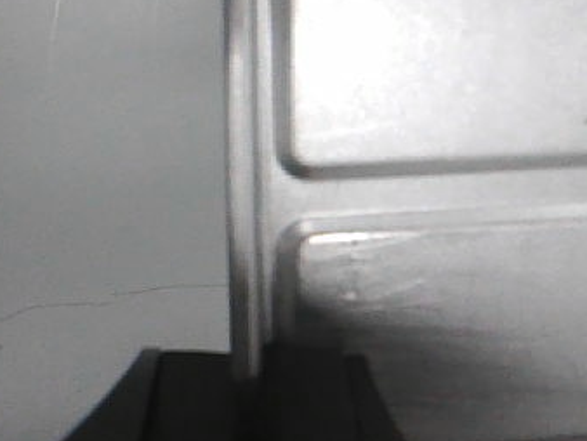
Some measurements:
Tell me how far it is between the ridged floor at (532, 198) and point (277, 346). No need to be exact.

They're about 40 mm apart.

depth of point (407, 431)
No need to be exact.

Roughly 129 mm from the viewpoint.

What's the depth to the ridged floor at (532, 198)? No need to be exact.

That's 119 mm.

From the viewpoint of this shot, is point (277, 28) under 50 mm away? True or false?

false

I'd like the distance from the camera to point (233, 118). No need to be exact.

It's about 114 mm away.

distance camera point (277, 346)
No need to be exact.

113 mm from the camera.

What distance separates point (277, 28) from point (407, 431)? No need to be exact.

~62 mm

